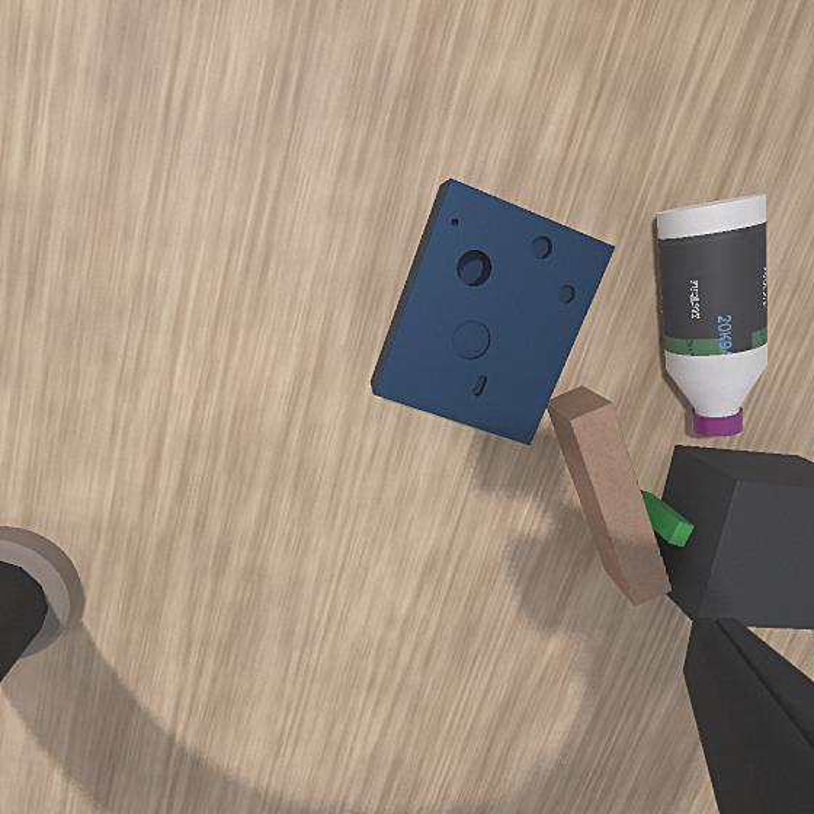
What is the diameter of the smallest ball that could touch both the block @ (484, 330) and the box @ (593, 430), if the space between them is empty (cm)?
1.2
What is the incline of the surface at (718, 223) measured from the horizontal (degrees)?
24
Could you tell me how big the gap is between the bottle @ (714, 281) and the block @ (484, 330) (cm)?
3.4
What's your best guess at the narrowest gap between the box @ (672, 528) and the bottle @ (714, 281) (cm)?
5.5
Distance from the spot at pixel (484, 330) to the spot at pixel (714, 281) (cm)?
13.4
